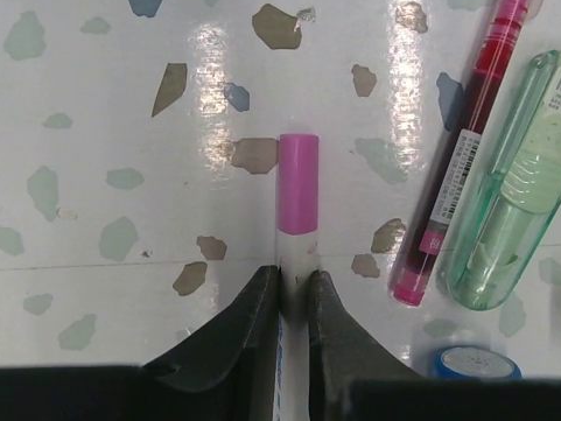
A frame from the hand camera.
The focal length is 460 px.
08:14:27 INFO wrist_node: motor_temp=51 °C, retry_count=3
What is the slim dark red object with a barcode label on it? It looks like a pen with a pinkish-red cap.
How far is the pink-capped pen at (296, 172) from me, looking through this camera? About 5.4 in
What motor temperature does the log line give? 51 °C
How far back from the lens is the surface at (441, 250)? About 5.9 in
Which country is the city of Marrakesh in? Marrakesh is in Morocco.
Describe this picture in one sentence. A black gripper is around a white stick-like object with a pink end, above a pale speckled surface where a dark red pen, a clear green plastic item and a round blue-rimmed object also lie.
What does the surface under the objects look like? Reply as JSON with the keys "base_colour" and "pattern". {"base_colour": "pale grey or white", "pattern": "scattered irregular patches in brown, green and blue-grey"}
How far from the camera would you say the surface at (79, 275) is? About 6.1 in
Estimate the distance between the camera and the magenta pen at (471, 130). About 5.3 in
